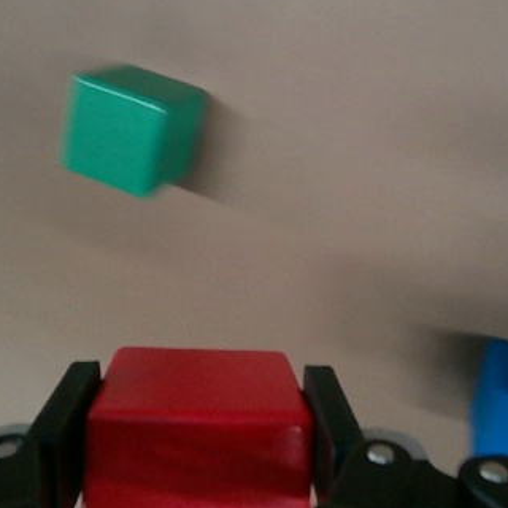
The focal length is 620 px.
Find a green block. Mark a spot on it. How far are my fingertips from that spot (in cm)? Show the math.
Where the fingertips would meet: at (208, 397), depth ≈ 16.4 cm
Green block: at (134, 124), depth ≈ 28.1 cm
Forward = object depth − fingertip depth = 28.1 − 16.4 = 11.7 cm
Right of the fingertips ≈ -4.1 cm
Down from the fingertips ≈ -8.2 cm
Straight-line distance = √(forward² + right² + down²) = √(11.7² + (-4.1)² + (-8.2)²) = 14.9 cm
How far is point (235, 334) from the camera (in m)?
0.356
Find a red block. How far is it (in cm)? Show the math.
Location: (197, 434)
Opposite edges: (87, 449), (312, 455)
Apparent size = √((312 − 87)² + (455 − 449)²) = 225 px
True size ≈ 5.0 cm
Depth = focal length × true size ÷ apparent size = 620 × 5.0 ÷ 225 = 13.8 cm
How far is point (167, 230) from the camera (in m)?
0.351
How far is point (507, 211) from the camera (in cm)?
29.2
